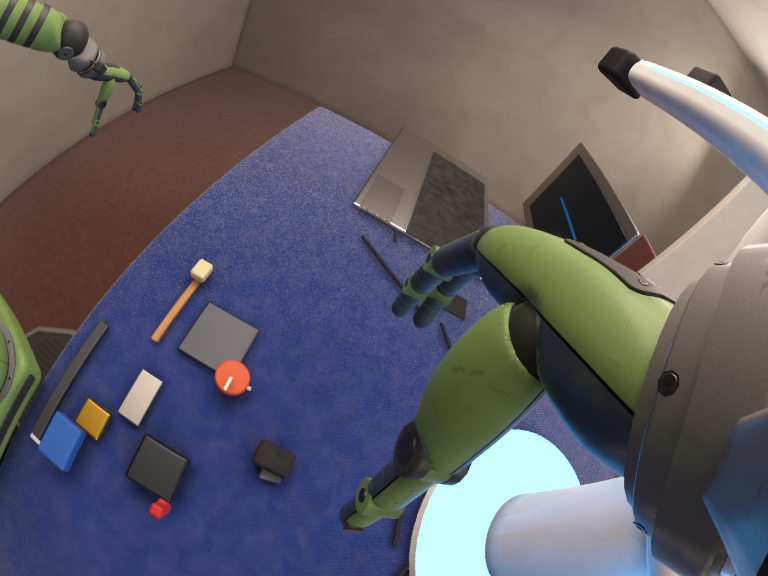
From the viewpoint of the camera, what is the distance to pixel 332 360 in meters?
0.687

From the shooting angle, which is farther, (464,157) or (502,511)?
(464,157)

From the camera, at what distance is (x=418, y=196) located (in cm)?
115.8

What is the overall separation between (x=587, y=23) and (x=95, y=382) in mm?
3427

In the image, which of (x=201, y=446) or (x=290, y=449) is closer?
(x=201, y=446)

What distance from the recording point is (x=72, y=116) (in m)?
1.207

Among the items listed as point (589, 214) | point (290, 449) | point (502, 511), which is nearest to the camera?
point (290, 449)

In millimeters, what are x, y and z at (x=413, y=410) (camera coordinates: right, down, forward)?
(67, 278, 703)

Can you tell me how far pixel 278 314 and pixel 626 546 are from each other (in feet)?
2.628

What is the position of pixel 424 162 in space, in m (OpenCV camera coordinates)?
(0.177, -0.550, 1.351)

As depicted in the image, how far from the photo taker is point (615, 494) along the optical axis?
38.4 centimetres

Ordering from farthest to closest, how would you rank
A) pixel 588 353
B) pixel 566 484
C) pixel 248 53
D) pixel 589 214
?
pixel 248 53 → pixel 589 214 → pixel 566 484 → pixel 588 353

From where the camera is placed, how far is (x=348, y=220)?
952 mm

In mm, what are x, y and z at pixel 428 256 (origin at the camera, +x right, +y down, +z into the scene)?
(25, -18, 185)

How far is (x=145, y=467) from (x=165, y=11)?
2.762 meters

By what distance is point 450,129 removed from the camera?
276.0 centimetres

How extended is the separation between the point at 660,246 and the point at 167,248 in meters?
4.344

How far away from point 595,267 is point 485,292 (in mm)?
1032

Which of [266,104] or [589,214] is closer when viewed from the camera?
[589,214]

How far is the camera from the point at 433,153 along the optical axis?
1442 mm

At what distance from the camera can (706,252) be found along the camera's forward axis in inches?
62.51

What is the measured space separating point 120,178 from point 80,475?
1.820 metres

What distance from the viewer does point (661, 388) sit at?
35 mm
